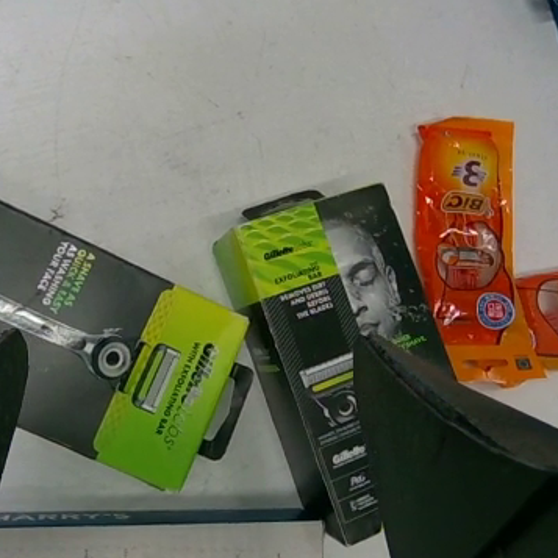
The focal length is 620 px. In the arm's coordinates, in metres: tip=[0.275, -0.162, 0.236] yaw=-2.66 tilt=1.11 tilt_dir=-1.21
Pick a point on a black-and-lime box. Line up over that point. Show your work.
Black-and-lime box: at (133, 368)
Spot straight below the gripper: (127, 375)
Gap right in the picture ≈ 0.003 m
Gap up in the picture ≈ 0.004 m
Picture right, in the arm's axes = (cos(yaw), sin(yaw)) = (cos(-2.66), sin(-2.66)) = (-0.886, -0.463)
Picture up, in the arm's axes = (-sin(yaw), cos(yaw)) = (0.463, -0.886)
Move = gap right × picture right + gap up × picture up = 0.003 × (-0.886, -0.463) + 0.004 × (0.463, -0.886) = (-0.001, -0.005) m
Target = tip + move = (0.275, -0.162) + (-0.001, -0.005) = (0.274, -0.167) m
Length of the move = √((-0.001)² + (-0.005)²) = 0.005 m
Already lined up (within 0.02 m)? 0.005 < 0.02, so yes
